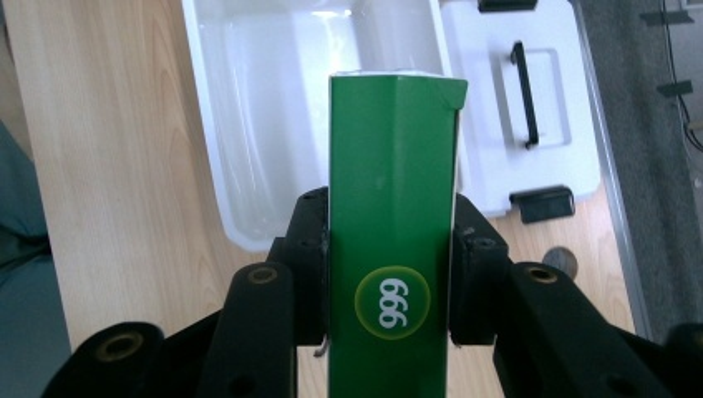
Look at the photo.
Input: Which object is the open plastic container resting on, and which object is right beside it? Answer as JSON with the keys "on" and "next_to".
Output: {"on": "wooden table", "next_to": "lid with a handle"}
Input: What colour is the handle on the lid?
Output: Black
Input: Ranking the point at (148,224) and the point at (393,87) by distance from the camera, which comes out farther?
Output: the point at (148,224)
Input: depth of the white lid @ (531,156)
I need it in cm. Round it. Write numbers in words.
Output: thirty-nine centimetres
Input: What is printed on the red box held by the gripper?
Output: The box in the gripper is green, not red, and it has white digits printed inside a circle.
